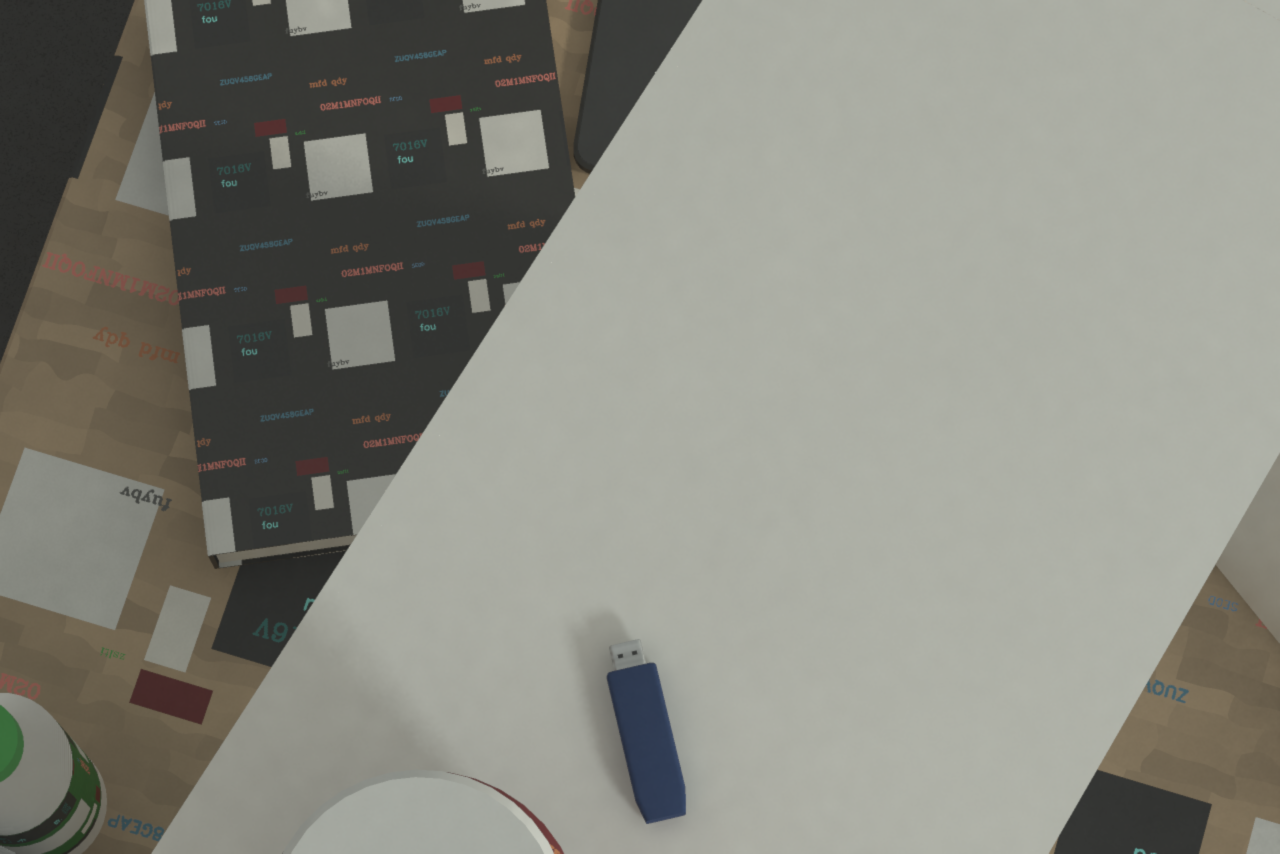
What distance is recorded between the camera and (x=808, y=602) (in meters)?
0.876

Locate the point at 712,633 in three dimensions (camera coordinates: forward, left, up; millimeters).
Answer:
(874, -18, -52)

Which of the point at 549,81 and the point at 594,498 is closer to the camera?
the point at 594,498

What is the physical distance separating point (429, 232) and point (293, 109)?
0.077 m

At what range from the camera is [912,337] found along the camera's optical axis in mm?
895

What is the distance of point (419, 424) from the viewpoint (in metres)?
1.368

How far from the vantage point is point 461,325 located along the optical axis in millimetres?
1379

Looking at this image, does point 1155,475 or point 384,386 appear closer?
point 1155,475

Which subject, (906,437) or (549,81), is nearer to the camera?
(906,437)

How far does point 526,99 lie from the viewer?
140.4 cm

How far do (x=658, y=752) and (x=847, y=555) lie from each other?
0.071m

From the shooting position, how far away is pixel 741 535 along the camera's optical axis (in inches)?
34.67

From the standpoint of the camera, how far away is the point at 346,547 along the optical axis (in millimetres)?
1378

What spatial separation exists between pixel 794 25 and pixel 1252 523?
451mm

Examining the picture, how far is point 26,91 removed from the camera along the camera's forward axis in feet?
6.901

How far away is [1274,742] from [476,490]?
569mm

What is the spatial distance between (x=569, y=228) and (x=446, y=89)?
514mm

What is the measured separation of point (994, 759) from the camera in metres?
0.865

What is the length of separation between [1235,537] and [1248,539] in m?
0.013

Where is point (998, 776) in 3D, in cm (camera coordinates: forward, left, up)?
(86.4, -9.0, -8.8)

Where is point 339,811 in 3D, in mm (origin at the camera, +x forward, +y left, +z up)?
(751, 66, -84)
